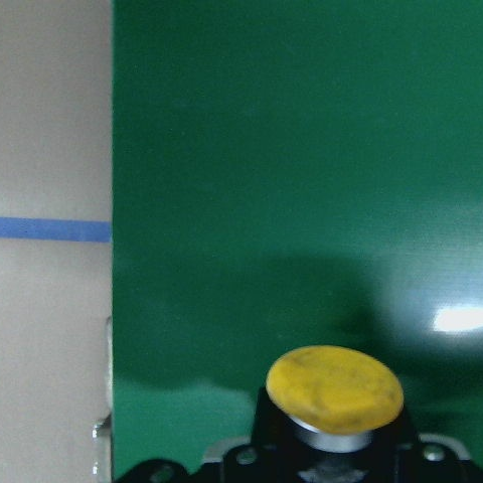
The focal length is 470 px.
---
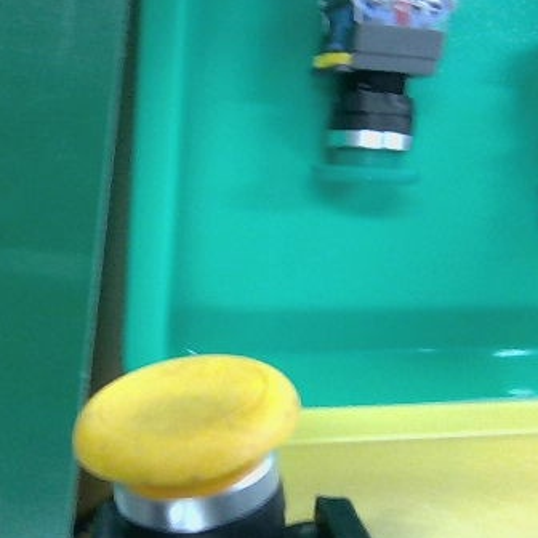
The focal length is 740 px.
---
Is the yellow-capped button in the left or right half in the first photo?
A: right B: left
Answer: A
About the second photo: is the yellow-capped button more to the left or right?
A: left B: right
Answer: A
